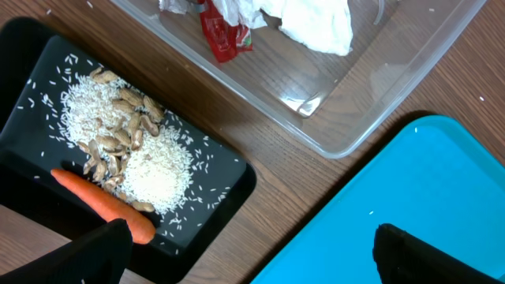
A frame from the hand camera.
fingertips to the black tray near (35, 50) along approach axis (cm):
20.0
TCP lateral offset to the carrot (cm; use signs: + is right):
-16.5
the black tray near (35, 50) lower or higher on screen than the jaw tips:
higher
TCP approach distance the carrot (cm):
15.8
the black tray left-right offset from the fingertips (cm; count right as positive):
-22.0
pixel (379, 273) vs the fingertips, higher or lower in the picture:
lower
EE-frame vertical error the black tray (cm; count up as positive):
4.3
